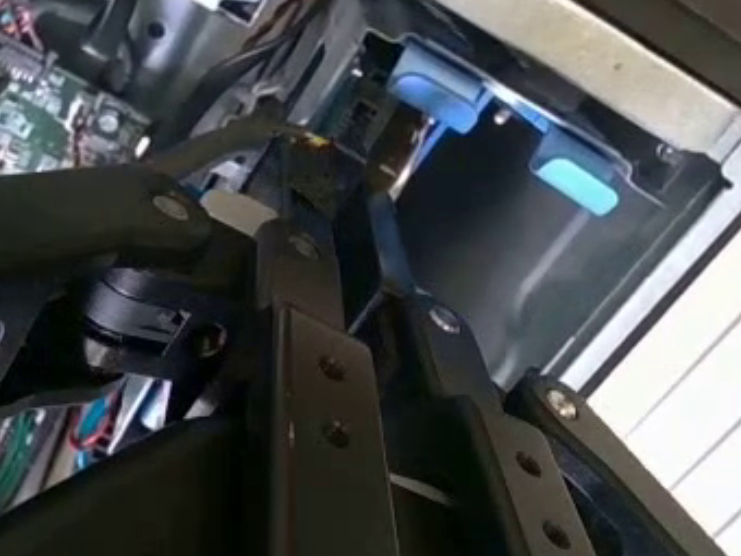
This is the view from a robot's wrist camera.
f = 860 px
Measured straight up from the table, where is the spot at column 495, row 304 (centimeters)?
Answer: 12 centimeters
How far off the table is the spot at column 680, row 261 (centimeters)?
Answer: 16 centimeters
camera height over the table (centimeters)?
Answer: 30 centimeters
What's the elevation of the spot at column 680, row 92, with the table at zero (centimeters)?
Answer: 16 centimeters
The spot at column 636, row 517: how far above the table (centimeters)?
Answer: 23 centimeters
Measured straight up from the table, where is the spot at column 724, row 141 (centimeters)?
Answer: 16 centimeters
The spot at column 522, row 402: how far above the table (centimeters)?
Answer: 21 centimeters
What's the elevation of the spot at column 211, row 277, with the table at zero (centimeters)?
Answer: 20 centimeters
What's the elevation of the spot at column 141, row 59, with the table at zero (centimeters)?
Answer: 0 centimeters
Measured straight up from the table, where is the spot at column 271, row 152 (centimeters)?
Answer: 16 centimeters
